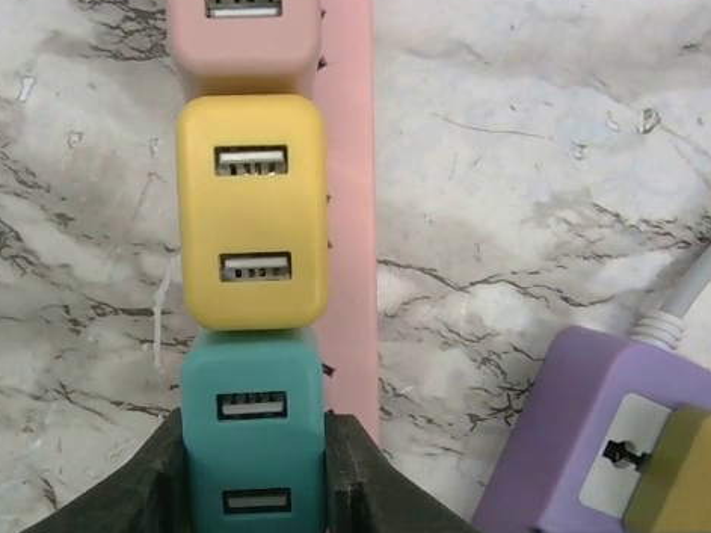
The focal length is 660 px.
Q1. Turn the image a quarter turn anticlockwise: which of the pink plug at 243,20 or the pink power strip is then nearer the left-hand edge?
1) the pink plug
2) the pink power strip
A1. 1

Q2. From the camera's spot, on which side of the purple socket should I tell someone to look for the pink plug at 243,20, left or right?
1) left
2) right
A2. 1

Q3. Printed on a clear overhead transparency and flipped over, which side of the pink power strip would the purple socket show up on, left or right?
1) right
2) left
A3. 2

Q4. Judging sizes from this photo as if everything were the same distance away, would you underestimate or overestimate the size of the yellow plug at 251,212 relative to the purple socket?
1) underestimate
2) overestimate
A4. 2

